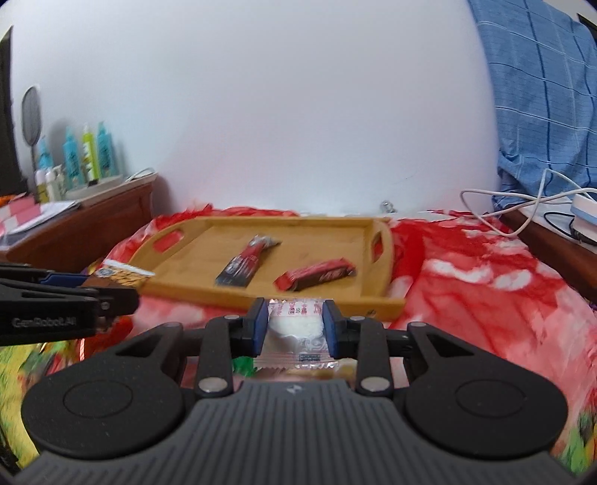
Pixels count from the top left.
Prompt: What's the camera's distance to the surface at (103, 51) in millimeters?
Response: 607 millimetres

Prompt: ok so the surface at (125, 141) and the surface at (522, 351), which one is further away from the camera in this shot
Response: the surface at (125, 141)

Prompt: Quick one: depth of the surface at (493, 189) in millimeters?
Response: 583 millimetres

Prompt: Report the point-to-point distance between the surface at (384, 67) and the surface at (125, 141). (Unit: millimeters)
Response: 776 millimetres

Prompt: How much farther from the viewer is the surface at (384, 67) than the surface at (457, 372) in millimeters?
Response: 481 millimetres

Prompt: Depth estimate for the surface at (161, 269), please. (Unit: millimeters)
Response: 372 millimetres

